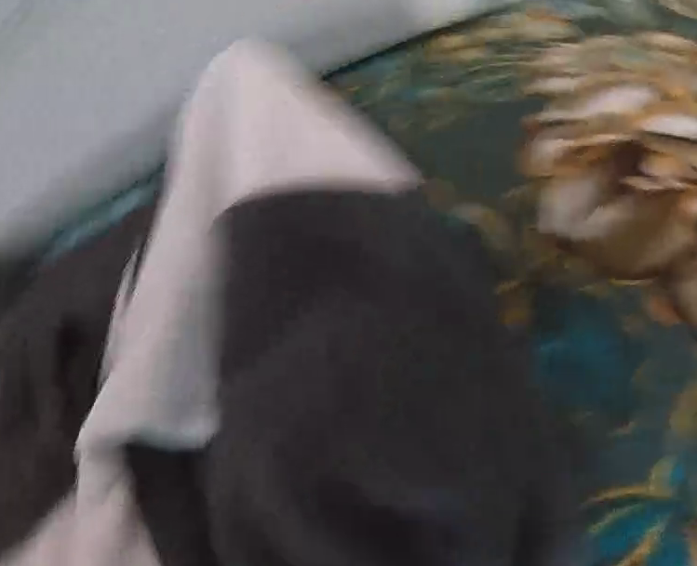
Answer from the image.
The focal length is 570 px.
Query: Under 220 millimeters from the camera, the quilt at (112, 36)? (Y/N)
Result: N.
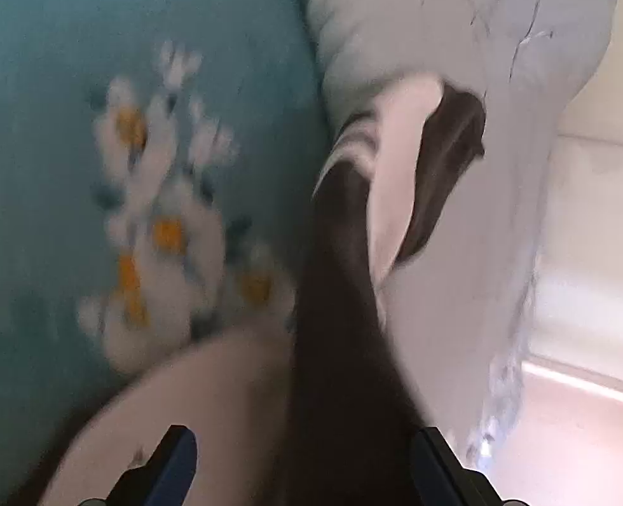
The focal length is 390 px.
Query: Under 80 millimeters from the camera, the spot at (194, 54)? (Y/N)
Result: N.
